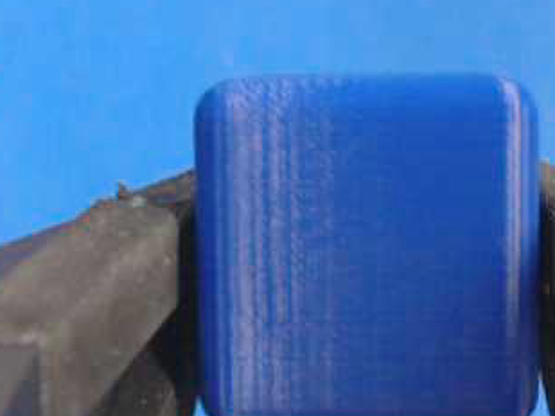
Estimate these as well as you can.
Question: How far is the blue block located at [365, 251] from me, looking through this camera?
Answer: Its depth is about 12.6 centimetres.

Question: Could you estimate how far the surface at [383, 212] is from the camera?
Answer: Estimated at 12.6 centimetres.

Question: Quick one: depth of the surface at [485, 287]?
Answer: Estimated at 12.6 centimetres.

